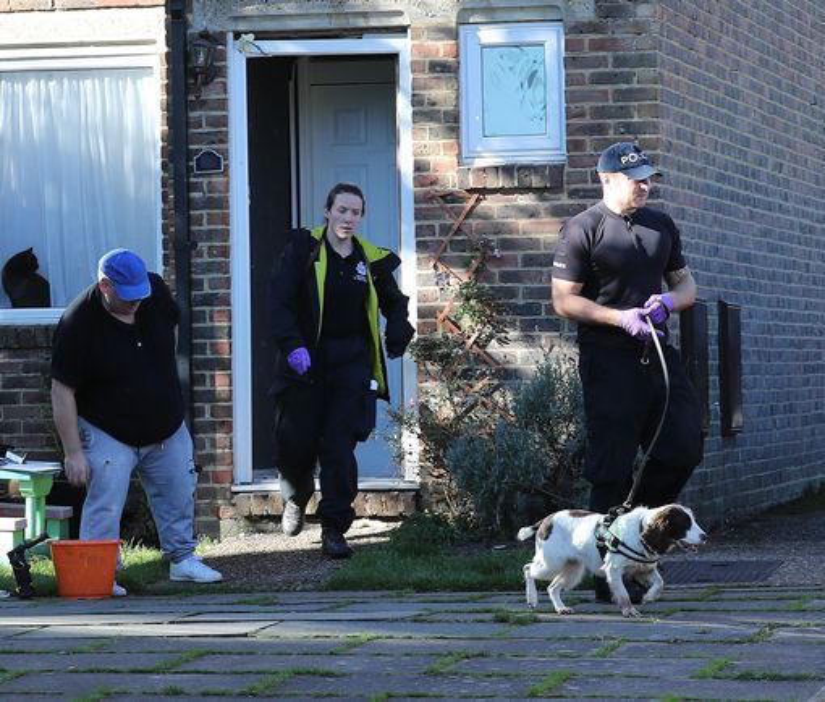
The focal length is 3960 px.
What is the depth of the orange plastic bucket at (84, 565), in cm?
1748.4
